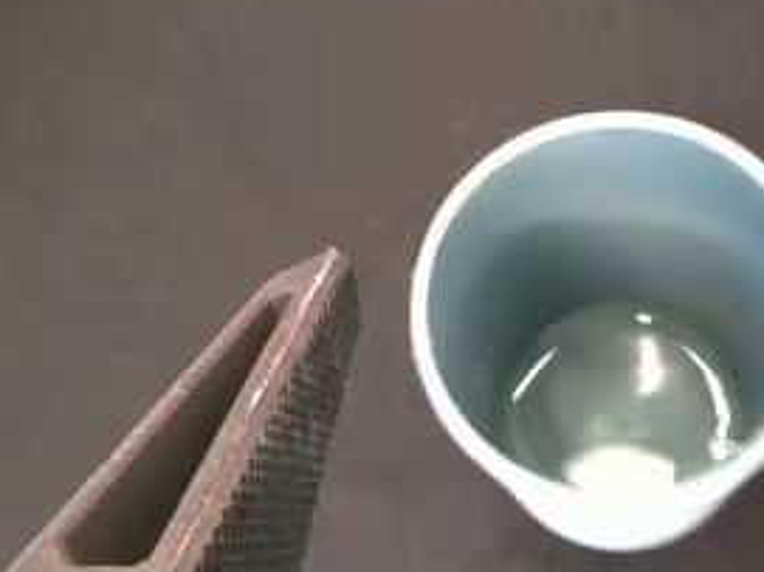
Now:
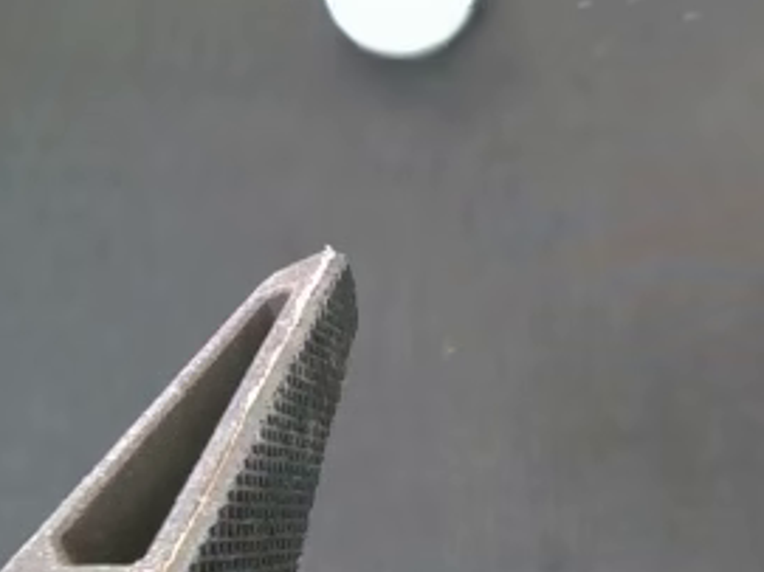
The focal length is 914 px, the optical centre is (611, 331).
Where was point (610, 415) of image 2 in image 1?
out of view
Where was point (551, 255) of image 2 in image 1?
out of view
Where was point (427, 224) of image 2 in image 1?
out of view
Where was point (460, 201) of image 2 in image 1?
out of view
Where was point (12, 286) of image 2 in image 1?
out of view
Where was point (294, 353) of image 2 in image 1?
on the gripper
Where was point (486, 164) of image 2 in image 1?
out of view
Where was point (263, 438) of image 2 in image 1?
on the gripper
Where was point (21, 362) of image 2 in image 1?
out of view
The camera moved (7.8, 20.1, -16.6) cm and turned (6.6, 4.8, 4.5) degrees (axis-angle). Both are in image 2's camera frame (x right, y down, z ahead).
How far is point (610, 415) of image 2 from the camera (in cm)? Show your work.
Match in image 1: out of view, so can't triangulate
Estimated depth ≈ 32.4 cm
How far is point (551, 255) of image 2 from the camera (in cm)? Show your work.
Match in image 1: out of view, so can't triangulate
Estimated depth ≈ 35.4 cm
